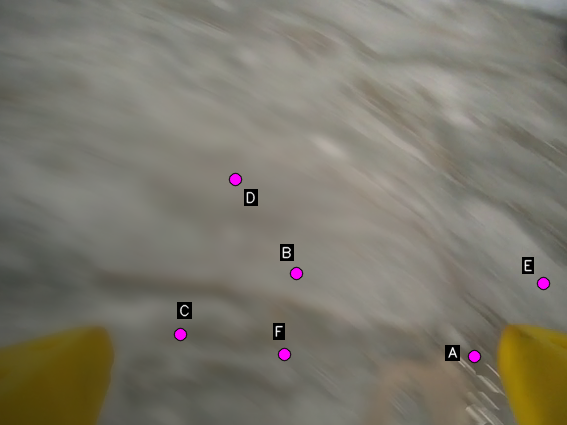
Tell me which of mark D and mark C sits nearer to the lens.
Mark C.

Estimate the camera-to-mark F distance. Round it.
Roughly 25 cm.

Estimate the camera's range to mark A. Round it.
Roughly 28 cm.

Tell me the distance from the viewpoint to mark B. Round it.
Roughly 27 cm.

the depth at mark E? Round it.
Roughly 32 cm.

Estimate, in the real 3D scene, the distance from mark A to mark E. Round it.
Roughly 10 cm.

